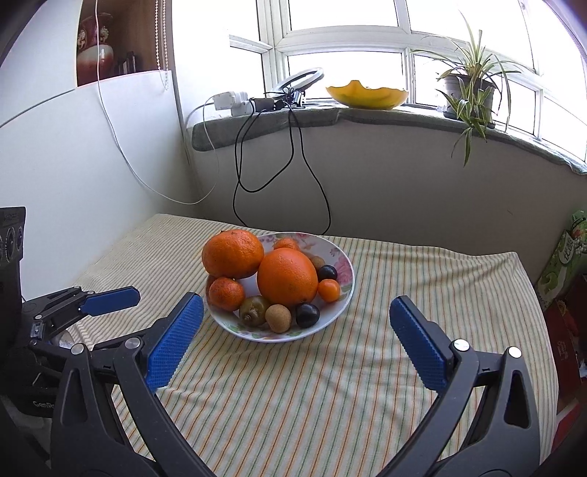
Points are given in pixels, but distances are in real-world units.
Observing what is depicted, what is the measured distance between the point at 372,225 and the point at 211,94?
0.67 meters

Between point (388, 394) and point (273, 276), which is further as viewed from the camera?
point (273, 276)

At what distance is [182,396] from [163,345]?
16.3 cm

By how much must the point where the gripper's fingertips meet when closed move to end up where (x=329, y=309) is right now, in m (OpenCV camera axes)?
(0.034, 0.044, 0.092)

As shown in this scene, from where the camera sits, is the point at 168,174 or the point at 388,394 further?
the point at 168,174

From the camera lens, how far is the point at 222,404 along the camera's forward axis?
0.16 metres

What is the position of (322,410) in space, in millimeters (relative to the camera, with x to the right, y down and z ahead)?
(24, 155, 150)

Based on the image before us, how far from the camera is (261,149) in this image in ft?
1.69

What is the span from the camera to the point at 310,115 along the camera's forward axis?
1.455 feet

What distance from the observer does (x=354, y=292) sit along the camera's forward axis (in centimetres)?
26.7

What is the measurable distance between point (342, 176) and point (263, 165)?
0.637 feet

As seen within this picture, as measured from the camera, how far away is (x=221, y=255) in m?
0.23

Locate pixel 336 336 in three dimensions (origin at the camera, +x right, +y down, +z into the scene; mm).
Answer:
(45, 111, 218)

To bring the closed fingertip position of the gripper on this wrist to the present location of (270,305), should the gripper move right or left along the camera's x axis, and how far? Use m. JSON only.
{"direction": "left", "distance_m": 0.026}

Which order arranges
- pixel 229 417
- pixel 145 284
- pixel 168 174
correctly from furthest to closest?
pixel 168 174 → pixel 145 284 → pixel 229 417

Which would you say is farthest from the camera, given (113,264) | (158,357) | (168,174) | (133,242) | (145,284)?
(168,174)

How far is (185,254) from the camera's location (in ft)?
1.20

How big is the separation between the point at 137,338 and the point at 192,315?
3.2 centimetres

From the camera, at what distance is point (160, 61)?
1.367 ft

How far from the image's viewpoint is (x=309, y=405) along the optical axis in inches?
6.10

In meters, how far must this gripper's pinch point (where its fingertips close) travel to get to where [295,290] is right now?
0.09

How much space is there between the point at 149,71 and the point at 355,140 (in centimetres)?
57.3

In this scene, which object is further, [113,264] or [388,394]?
[113,264]

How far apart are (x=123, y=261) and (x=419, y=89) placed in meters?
1.39

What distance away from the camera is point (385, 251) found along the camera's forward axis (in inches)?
12.68

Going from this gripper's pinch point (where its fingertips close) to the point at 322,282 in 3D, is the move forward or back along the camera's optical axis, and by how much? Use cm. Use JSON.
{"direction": "forward", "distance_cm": 10.3}

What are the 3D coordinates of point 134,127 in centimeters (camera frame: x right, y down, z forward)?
(-40.5, -26.2, 41.7)
